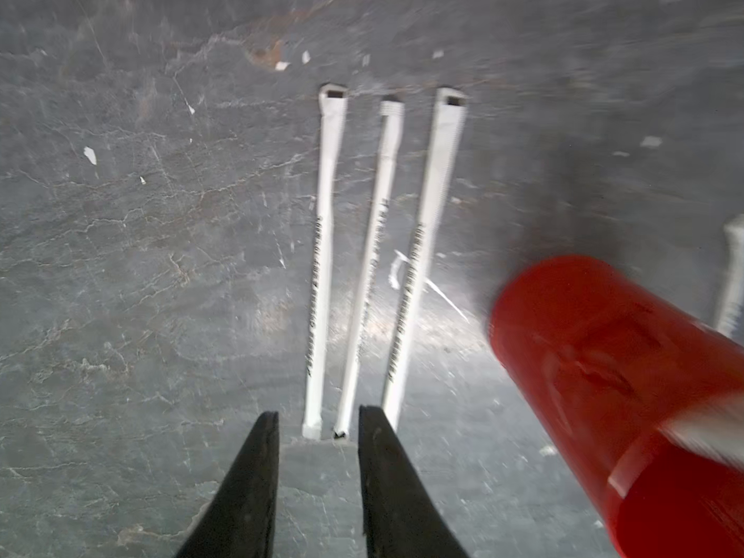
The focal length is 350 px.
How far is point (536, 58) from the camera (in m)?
0.19
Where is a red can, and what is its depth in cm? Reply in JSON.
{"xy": [611, 362], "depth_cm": 14.9}
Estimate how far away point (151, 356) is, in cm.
26.1
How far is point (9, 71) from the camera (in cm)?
20.7
